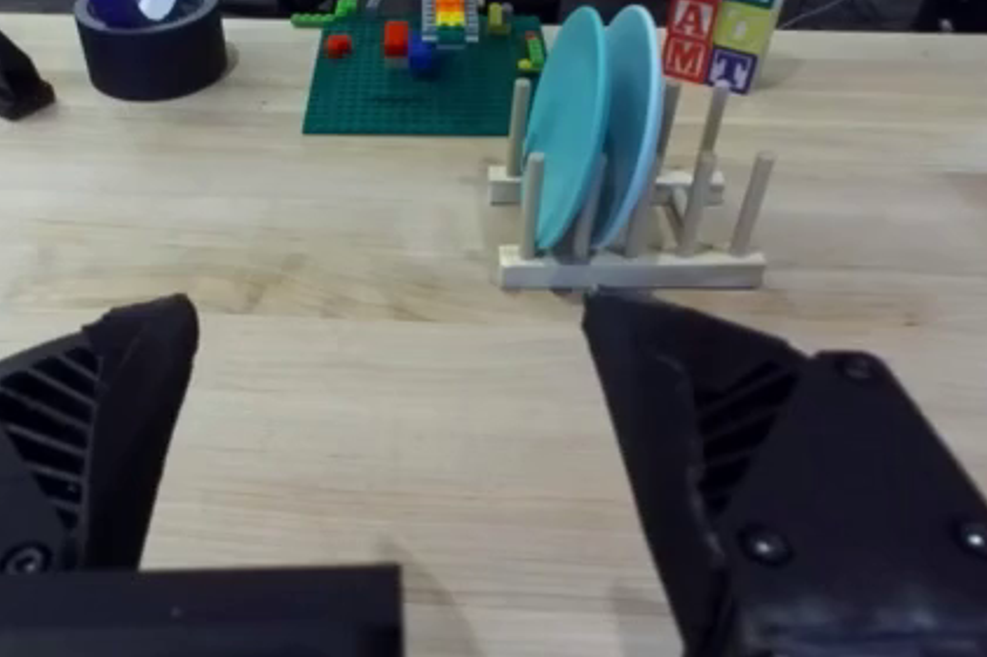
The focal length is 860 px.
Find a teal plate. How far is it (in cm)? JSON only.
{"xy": [570, 104], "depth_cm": 39.4}
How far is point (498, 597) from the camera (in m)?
0.299
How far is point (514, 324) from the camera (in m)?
0.401
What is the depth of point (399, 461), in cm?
34.3
